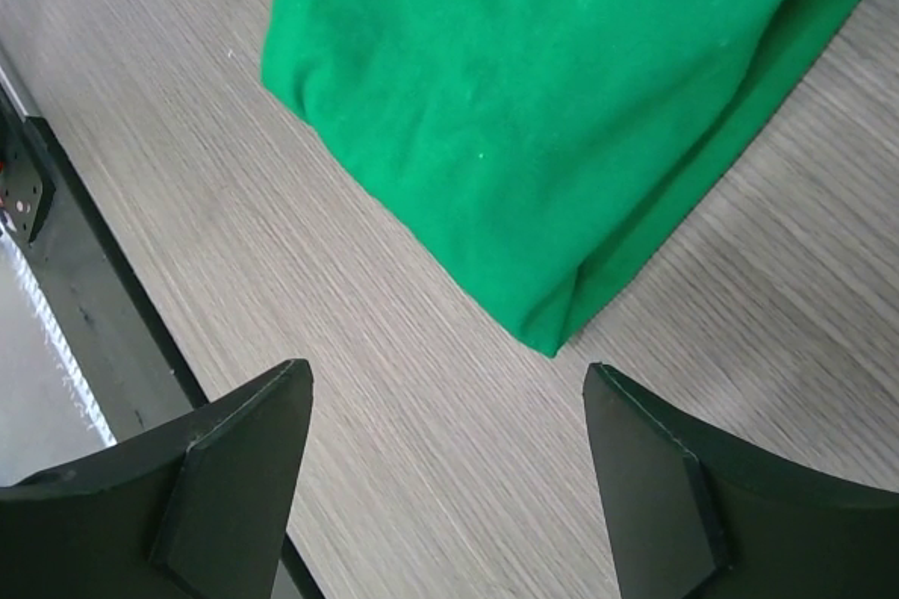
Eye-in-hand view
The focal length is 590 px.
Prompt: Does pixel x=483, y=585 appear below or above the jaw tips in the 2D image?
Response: below

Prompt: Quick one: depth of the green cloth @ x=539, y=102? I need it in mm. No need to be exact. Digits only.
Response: 185

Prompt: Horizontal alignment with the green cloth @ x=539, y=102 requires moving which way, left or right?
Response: right

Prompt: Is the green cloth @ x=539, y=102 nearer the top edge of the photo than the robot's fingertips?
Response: yes

